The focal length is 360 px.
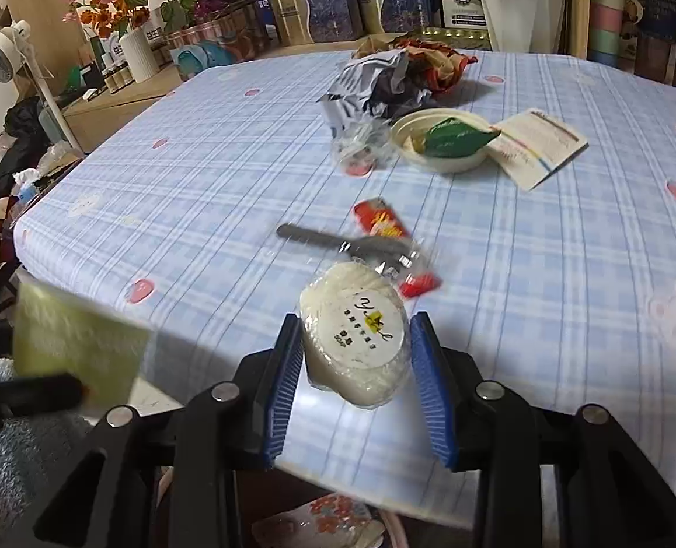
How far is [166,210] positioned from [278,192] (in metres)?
0.120

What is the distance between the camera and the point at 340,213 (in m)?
0.268

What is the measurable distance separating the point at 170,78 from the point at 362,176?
0.967 m

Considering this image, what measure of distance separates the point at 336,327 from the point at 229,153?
12.49 inches

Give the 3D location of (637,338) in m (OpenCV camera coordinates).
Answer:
(0.169, 0.043, 0.150)

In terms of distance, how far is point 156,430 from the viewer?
0.073 m

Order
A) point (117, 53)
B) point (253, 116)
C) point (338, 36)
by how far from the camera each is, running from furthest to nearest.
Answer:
point (117, 53), point (338, 36), point (253, 116)

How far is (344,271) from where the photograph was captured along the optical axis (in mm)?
132

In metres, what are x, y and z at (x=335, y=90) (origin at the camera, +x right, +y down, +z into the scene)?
(-0.004, -0.181, 0.323)

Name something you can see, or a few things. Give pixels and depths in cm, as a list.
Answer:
- shallow bowl (442, 165): 26.4 cm
- grey spoon (345, 242): 23.8 cm
- red wrapper (386, 224): 23.3 cm
- white round packet (356, 347): 11.8 cm

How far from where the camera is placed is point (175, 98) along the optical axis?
594mm

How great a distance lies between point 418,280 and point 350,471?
111 millimetres

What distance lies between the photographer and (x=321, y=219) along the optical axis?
0.876 ft

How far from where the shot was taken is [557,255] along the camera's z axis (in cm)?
20.1

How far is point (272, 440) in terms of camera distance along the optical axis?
0.076 m

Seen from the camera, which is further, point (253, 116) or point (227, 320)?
point (253, 116)

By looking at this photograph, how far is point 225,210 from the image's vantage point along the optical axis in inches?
11.81

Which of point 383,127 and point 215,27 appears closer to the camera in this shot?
point 383,127
